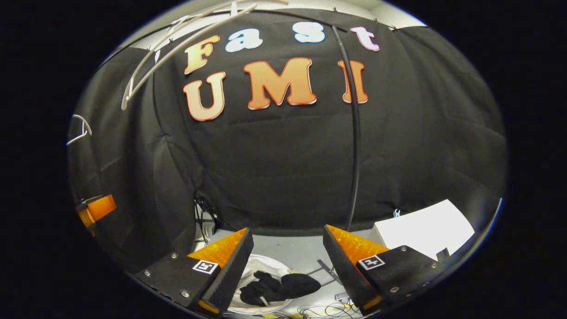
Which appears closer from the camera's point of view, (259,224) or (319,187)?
(319,187)

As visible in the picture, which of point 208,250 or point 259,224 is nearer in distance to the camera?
point 208,250

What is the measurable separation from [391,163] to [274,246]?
117.1 cm

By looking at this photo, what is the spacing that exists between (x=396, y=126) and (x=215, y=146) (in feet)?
3.921

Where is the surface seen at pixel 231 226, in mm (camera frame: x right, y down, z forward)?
(-463, 669, 1133)

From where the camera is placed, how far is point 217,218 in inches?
43.63

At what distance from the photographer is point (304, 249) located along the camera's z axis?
3.361 ft

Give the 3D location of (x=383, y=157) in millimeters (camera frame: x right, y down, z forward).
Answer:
(663, -16, 826)

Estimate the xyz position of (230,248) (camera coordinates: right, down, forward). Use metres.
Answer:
(-0.048, 0.090, 0.104)

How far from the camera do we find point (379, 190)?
2.989 ft

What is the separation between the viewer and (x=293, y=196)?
0.995 metres

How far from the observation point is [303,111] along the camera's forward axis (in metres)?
0.777

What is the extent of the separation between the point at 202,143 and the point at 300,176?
0.686m

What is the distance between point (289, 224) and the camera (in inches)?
43.93

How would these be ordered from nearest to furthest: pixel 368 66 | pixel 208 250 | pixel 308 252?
1. pixel 208 250
2. pixel 368 66
3. pixel 308 252

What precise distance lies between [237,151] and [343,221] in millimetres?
1040

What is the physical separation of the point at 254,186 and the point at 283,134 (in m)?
0.443

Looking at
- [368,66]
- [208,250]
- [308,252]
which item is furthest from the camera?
[308,252]

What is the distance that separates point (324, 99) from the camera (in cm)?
74.0

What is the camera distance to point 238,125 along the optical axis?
826mm

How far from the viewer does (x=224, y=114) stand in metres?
0.803

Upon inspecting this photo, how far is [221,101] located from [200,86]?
0.712ft

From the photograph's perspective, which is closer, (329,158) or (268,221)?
(329,158)
